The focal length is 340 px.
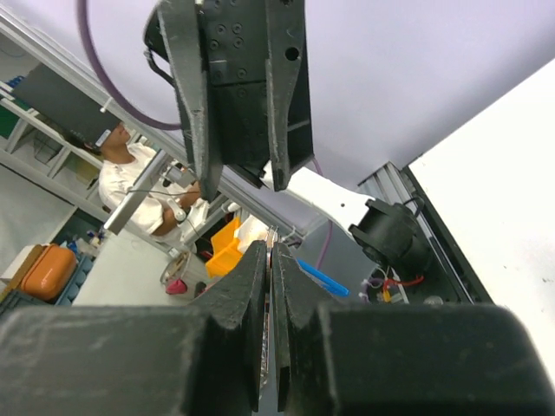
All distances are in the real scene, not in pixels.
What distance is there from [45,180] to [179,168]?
7.318 ft

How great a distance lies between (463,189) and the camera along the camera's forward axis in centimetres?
59.0

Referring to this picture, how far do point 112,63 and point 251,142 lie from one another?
545mm

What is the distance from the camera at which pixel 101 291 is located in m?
2.330

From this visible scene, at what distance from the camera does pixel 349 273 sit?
683 mm

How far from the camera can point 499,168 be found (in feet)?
1.830

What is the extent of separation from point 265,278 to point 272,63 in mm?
118

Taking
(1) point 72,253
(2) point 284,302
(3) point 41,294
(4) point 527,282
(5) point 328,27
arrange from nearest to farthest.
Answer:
(2) point 284,302
(4) point 527,282
(5) point 328,27
(3) point 41,294
(1) point 72,253

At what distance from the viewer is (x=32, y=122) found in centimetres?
225.8

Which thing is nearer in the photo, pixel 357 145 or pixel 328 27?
pixel 328 27

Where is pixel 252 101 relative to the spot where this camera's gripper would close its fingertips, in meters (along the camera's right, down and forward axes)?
(-0.011, -0.084, 0.061)

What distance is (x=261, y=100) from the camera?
0.211m

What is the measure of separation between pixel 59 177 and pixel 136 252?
0.837m

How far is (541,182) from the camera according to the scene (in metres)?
0.493

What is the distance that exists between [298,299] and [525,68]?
81.3 centimetres

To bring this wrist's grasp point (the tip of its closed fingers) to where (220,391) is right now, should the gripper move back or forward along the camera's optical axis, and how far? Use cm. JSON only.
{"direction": "back", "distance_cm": 9.8}

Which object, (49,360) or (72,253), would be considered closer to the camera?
(49,360)

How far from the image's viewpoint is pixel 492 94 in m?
0.693

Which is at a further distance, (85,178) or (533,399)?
(85,178)

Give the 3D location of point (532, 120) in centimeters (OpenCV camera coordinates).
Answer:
(42.8, -14.3, 56.2)

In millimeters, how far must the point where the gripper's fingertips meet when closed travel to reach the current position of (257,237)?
768

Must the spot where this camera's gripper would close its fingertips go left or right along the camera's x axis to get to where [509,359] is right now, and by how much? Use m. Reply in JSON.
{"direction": "right", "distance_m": 0.024}

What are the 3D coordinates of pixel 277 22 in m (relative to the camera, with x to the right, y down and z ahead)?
(0.001, -0.103, 0.189)

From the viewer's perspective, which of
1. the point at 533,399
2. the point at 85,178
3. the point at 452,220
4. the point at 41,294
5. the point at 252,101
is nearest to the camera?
the point at 533,399

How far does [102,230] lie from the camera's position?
9.175ft

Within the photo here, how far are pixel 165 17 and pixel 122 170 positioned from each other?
4.768ft

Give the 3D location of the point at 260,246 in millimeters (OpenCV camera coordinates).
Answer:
(-6, 16, 136)
